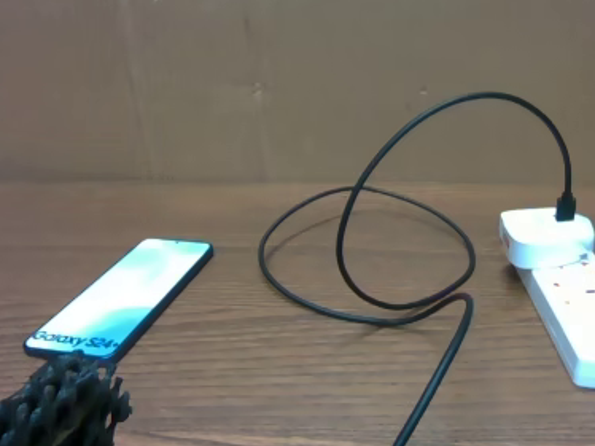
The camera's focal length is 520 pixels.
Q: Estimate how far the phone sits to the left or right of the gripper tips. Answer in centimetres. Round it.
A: 21 cm to the left
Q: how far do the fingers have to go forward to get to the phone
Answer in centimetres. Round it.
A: 25 cm
